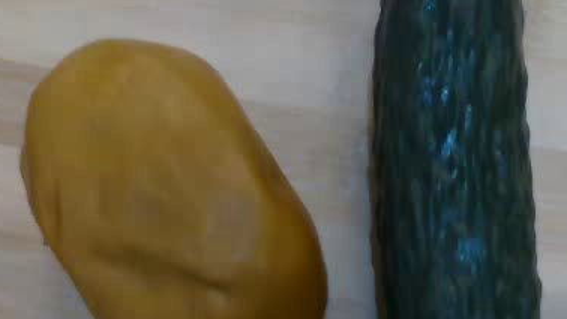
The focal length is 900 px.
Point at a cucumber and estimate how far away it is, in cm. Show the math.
Location: (455, 237)
Edge pixels: (374, 204), (531, 190)
Size in the image = √((531 - 374)² + (204 - 190)²) = 158 px
True size ≈ 3.0 cm
Depth = focal length · true size / size in the image = 900 · 3.0 / 158 = 17.1 cm
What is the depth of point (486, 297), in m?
0.16
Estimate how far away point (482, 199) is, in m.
0.17
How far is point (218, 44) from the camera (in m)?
0.25
